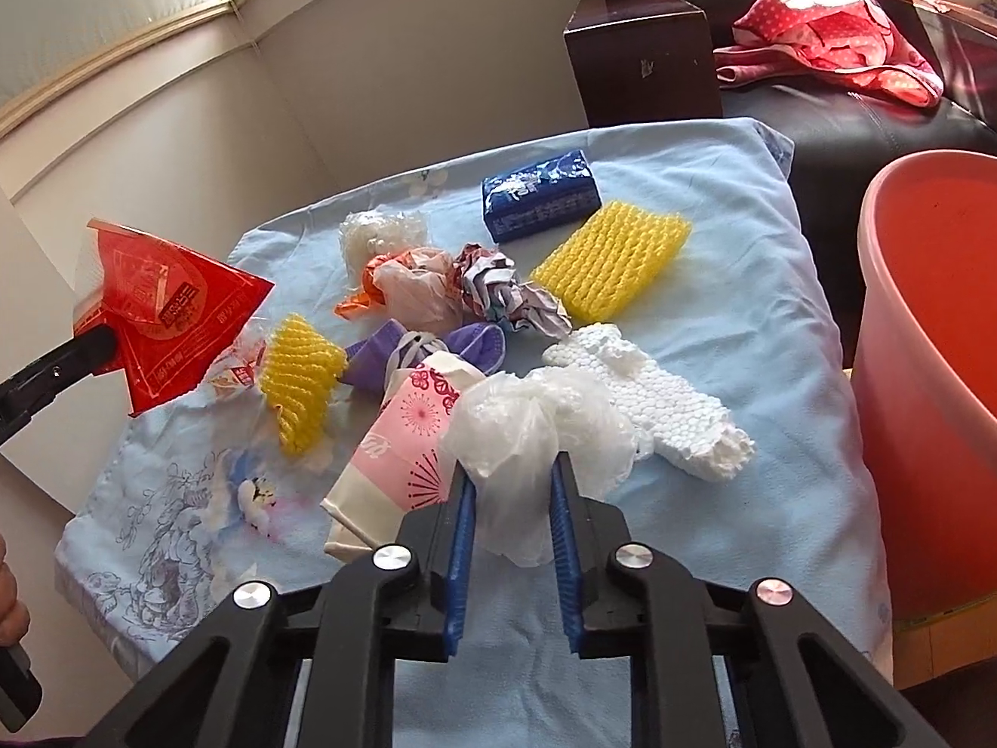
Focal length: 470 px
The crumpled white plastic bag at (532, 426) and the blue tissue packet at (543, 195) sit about 199 mm from each other.
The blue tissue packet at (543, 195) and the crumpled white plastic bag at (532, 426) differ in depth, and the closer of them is the crumpled white plastic bag.
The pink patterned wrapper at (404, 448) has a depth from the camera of 160 mm.
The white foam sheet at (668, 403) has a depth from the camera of 164 mm.
